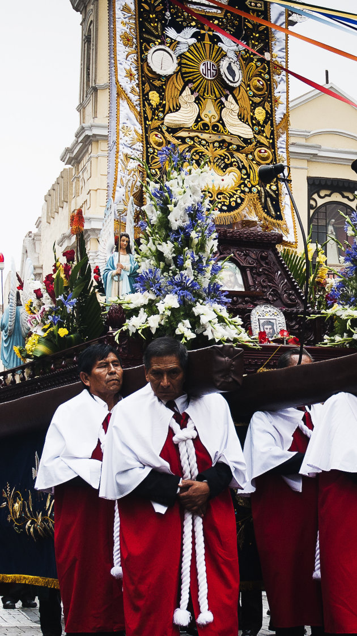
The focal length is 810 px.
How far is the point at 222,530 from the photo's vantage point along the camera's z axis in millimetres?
3725

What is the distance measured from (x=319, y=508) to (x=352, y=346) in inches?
52.7

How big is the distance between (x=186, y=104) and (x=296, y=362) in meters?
4.53

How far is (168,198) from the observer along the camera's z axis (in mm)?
5414

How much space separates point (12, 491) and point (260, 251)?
3267mm

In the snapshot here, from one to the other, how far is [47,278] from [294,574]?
3758 millimetres

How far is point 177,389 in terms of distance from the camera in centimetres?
379

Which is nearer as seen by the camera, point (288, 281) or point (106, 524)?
point (106, 524)

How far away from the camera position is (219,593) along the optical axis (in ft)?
11.8

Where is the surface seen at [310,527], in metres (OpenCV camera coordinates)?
(0.73, 1.16, 4.52)

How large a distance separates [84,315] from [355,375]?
3.40 metres

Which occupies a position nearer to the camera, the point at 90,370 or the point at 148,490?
the point at 148,490

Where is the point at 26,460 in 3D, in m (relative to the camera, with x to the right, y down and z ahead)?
(-1.10, 1.03, 5.89)

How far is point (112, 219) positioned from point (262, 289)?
1.62 m

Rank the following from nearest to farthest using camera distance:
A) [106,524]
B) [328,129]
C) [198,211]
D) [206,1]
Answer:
[106,524] < [198,211] < [206,1] < [328,129]

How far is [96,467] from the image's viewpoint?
13.9 feet

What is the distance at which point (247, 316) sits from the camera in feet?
22.6

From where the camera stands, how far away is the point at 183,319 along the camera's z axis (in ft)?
17.0

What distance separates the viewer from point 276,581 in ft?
14.7

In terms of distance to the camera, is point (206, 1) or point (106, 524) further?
point (206, 1)

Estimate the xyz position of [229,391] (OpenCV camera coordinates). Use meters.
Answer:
(0.26, 0.37, 4.11)

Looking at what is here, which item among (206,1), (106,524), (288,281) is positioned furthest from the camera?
(206,1)

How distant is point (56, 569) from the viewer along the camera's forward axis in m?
4.70
